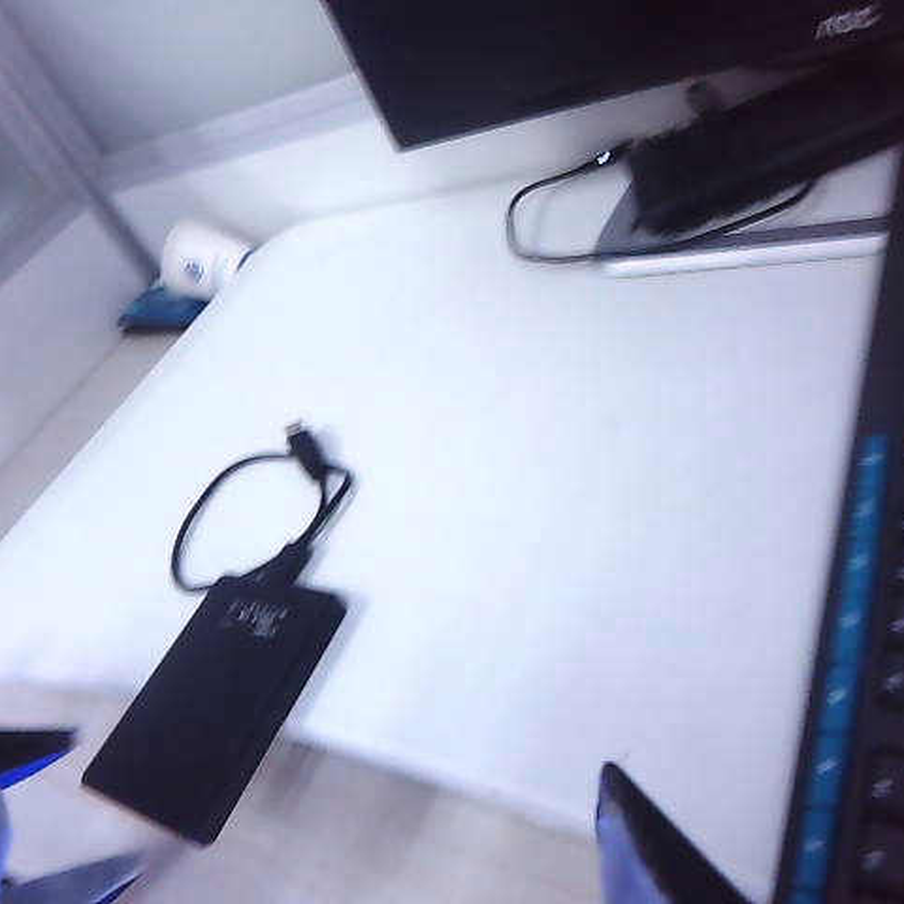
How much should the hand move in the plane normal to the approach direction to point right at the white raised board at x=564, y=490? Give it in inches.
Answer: The gripper should go 3.3 in right and 5.4 in down.
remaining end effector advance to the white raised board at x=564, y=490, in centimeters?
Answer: That'd be 26.1 cm.
